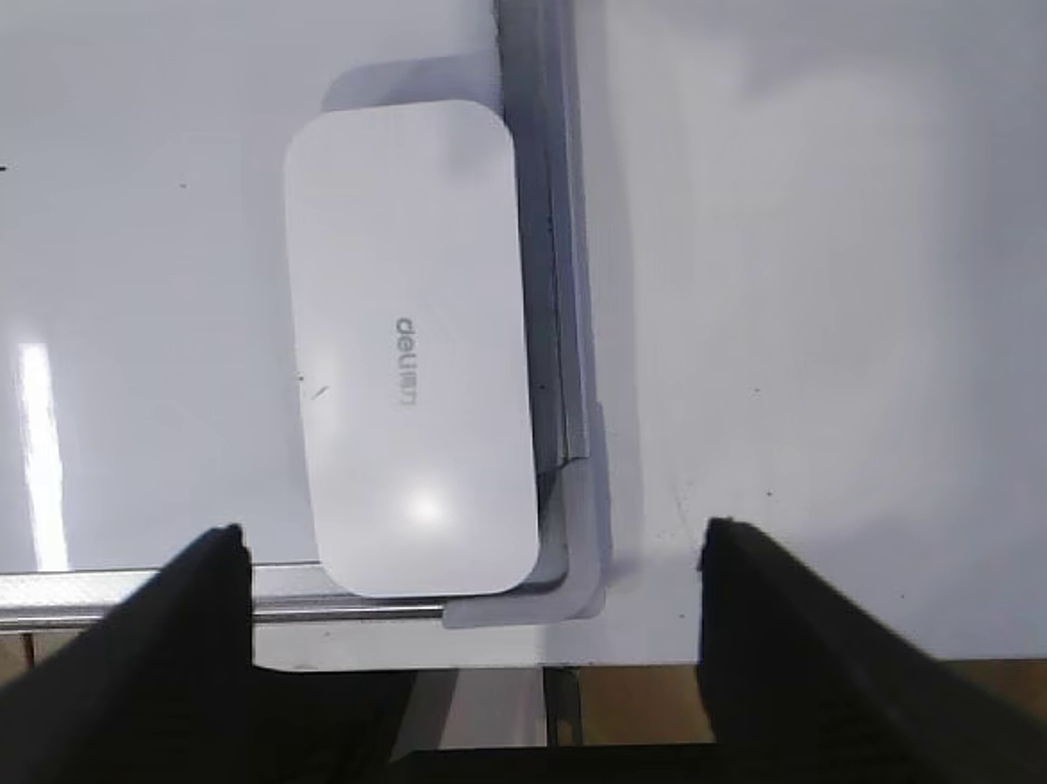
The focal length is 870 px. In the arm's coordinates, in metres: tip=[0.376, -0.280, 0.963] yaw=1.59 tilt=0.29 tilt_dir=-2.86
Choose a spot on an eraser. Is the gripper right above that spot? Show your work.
Eraser: at (408, 349)
Spot straight below the gripper: (494, 435)
Error right in the picture ~ -0.023 m
Error up in the picture ~ 0.022 m
Picture right, in the arm's axes = (cos(yaw), sin(yaw)) = (cos(1.59), sin(1.59)) = (-0.019, 1.000)
Picture up, in the arm's axes = (-sin(yaw), cos(yaw)) = (-1.000, -0.019)
Move = error right * picture right + error up * picture up = -0.023 * (-0.019, 1.000) + 0.022 * (-1.000, -0.019) = (-0.022, -0.023) m
New position = tip + move = (0.376, -0.280) + (-0.022, -0.023) = (0.354, -0.303) m
Length of the move = sqrt((-0.022)**2 + (-0.023)**2) = 0.032 m
Lined up (within 0.02 m)? 0.032 >= 0.02, so no
